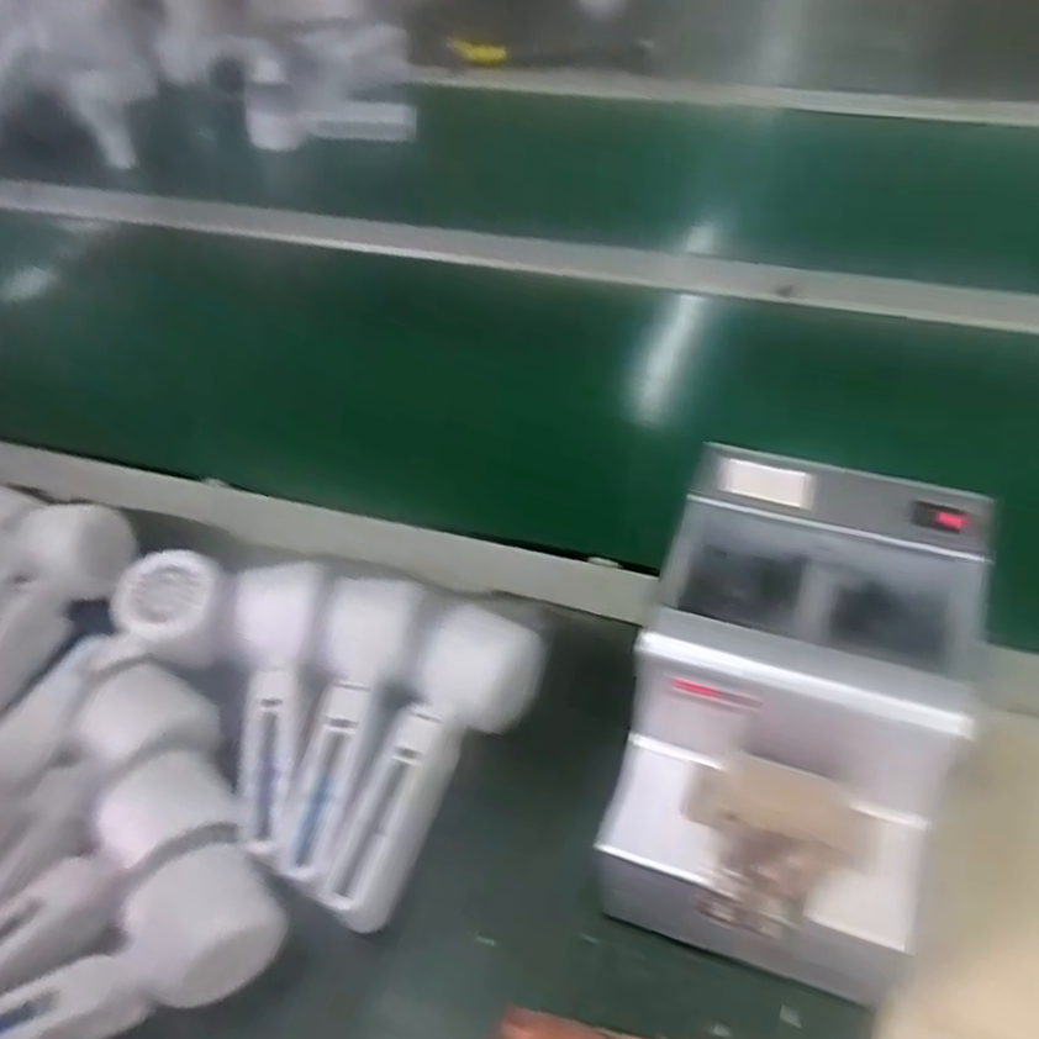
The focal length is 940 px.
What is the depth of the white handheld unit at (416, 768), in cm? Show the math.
Endpoints: (510, 605), (359, 933)
True size ≈ 18.1 cm
Size in the image = √((510 − 359)² + (933 − 605)²) = 361 px
Depth = focal length × true size ÷ size in the image = 940 × 18.1 ÷ 361 = 47.1 cm
